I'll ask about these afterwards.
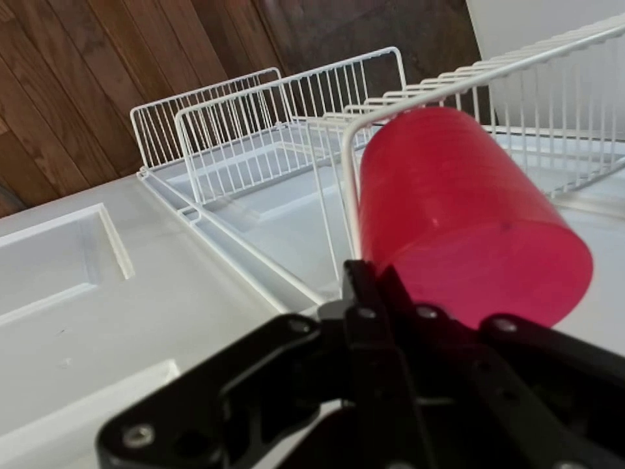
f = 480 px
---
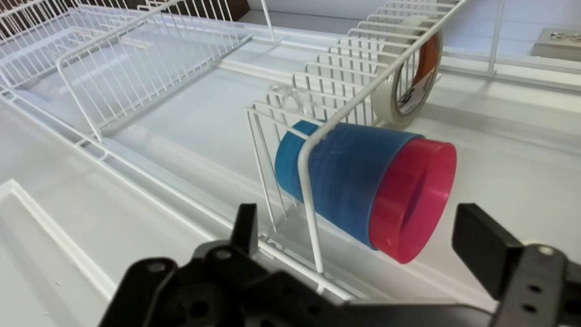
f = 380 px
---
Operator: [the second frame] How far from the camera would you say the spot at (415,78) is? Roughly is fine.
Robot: Approximately 395 mm
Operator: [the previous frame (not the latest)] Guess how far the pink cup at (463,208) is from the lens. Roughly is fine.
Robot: Approximately 155 mm
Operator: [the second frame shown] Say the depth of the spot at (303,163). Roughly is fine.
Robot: Approximately 185 mm
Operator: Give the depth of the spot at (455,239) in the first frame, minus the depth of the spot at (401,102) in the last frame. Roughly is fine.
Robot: -235 mm
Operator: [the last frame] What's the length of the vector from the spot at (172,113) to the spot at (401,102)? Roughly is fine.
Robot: Approximately 291 mm
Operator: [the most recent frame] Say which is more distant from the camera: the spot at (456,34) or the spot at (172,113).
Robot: The spot at (456,34)
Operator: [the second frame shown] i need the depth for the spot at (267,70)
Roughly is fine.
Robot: Approximately 521 mm
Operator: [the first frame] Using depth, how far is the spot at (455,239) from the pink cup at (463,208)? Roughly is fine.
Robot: Approximately 11 mm
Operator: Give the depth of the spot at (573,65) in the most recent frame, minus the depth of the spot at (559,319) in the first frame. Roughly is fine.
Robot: 192 mm
